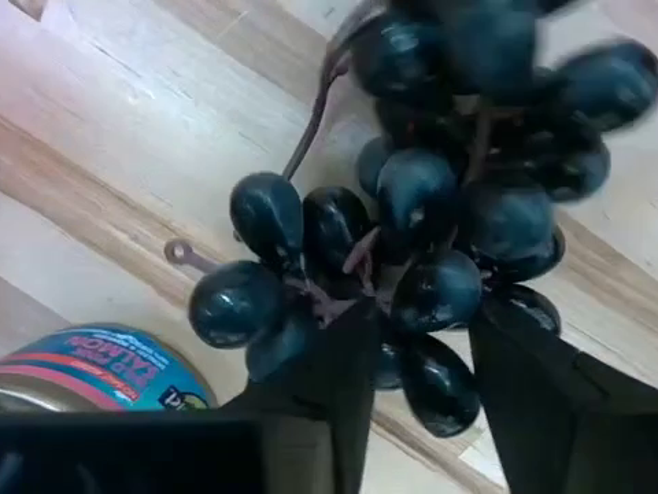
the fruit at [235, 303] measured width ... 2 cm
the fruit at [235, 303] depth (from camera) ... 9 cm
